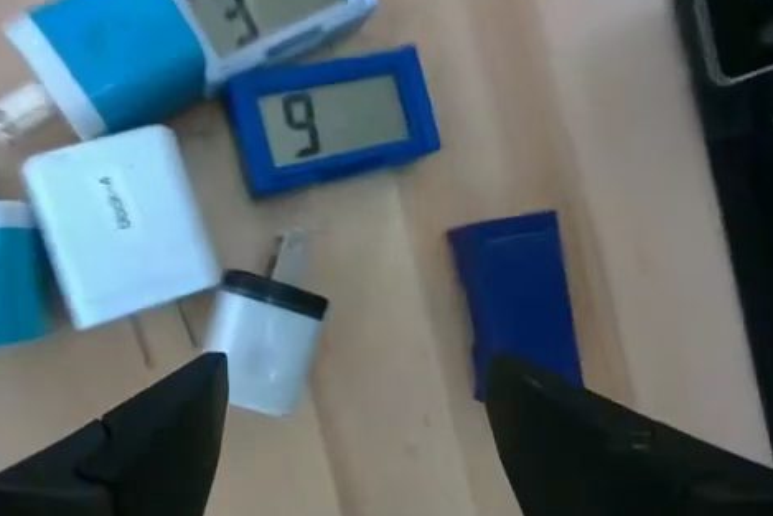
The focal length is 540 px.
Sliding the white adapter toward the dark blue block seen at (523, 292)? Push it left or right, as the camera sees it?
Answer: right
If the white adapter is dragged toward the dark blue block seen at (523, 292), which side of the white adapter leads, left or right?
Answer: right
